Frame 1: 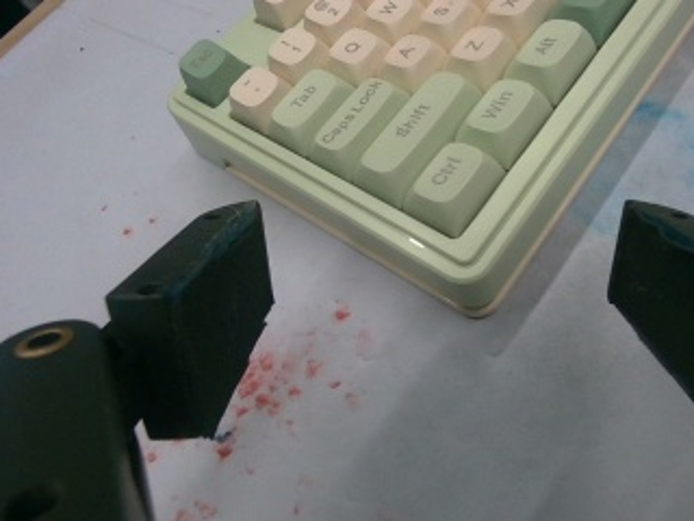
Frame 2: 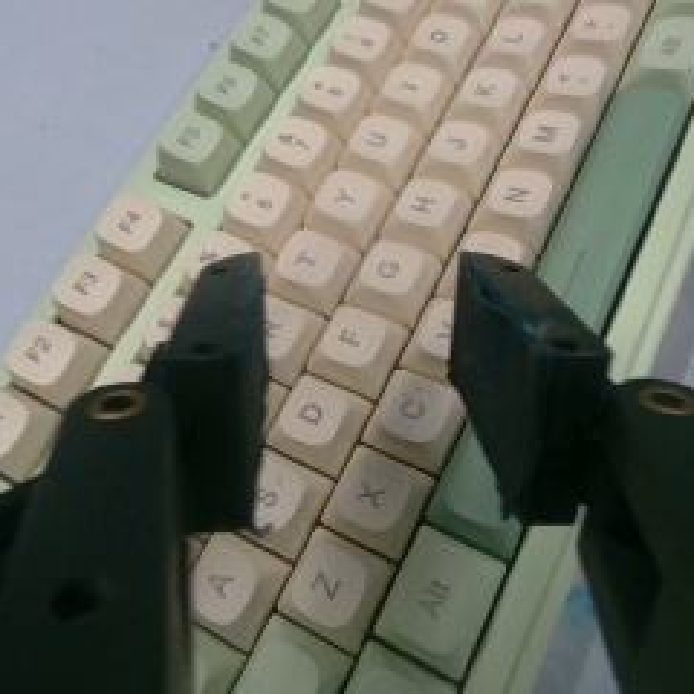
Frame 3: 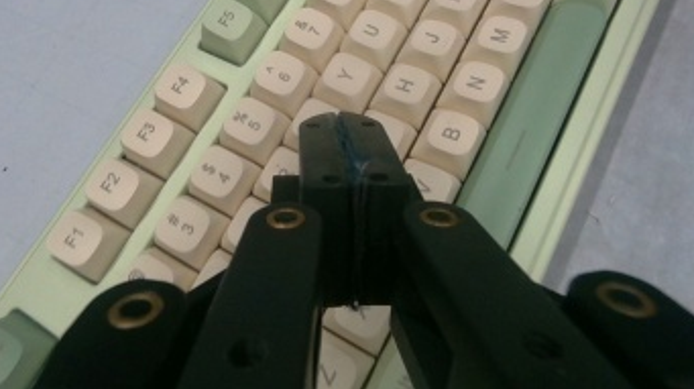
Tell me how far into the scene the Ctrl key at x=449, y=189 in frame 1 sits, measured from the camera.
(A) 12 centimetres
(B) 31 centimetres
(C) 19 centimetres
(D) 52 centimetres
A
